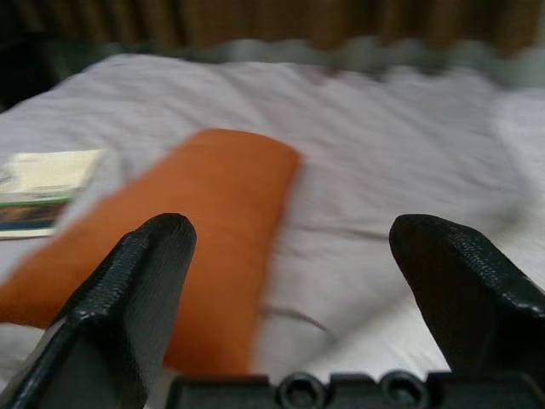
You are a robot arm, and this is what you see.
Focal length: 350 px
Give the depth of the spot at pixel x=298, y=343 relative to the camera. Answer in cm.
34.5 cm.
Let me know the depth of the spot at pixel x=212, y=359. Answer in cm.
24.9 cm.
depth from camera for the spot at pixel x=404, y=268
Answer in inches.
3.9 in.
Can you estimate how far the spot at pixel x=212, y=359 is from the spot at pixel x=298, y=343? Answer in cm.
12.1 cm.
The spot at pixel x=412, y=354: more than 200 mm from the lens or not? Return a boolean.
True
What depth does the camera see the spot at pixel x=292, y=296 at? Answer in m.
0.381 m.
